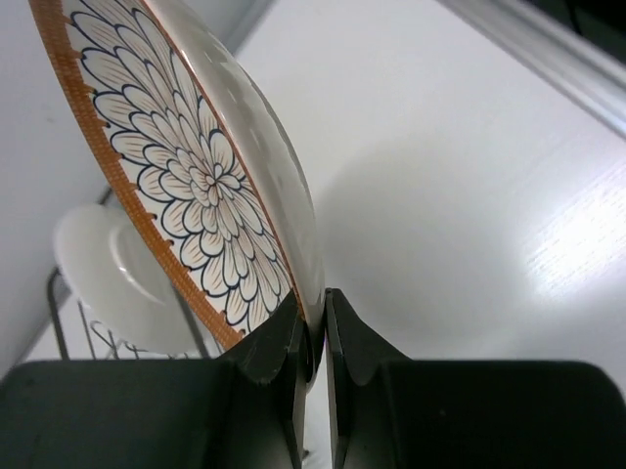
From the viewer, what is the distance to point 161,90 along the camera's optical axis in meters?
0.187

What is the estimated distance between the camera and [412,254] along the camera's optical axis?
36.1 cm

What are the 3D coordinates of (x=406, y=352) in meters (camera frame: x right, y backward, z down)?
(0.080, -0.355, 0.105)

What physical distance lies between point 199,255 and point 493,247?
0.777 feet

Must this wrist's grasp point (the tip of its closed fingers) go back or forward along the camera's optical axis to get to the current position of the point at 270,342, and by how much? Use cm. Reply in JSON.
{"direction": "back", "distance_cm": 6.0}

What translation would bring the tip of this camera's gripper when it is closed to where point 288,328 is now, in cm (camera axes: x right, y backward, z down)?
(-0.5, 5.0, 0.1)

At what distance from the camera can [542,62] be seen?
0.316 m

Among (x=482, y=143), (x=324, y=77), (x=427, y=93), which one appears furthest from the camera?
(x=324, y=77)

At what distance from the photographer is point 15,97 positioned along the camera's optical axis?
1.672 feet

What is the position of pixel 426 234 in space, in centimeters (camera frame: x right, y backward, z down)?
(9.8, -35.5, -0.4)

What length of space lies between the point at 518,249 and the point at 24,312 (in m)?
0.960

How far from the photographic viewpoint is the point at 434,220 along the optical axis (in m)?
0.352

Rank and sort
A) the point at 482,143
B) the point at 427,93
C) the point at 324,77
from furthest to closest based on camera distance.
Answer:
the point at 324,77
the point at 427,93
the point at 482,143

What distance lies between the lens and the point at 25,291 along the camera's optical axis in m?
0.779

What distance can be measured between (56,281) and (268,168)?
867 mm

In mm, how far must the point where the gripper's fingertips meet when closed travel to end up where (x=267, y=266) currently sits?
58

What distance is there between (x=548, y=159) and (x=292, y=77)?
0.984 feet

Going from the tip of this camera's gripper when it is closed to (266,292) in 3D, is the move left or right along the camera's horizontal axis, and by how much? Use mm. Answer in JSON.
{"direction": "left", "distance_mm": 26}

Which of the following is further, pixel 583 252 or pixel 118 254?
pixel 118 254

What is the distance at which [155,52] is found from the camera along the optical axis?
173 mm

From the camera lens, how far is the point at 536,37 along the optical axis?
1.055 ft

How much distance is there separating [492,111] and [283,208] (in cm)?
29.7

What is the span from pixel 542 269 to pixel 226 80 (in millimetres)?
292

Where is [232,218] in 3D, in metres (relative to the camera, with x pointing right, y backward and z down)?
(-0.047, -0.208, -0.011)

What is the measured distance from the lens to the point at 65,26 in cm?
17.2

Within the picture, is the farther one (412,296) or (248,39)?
(248,39)
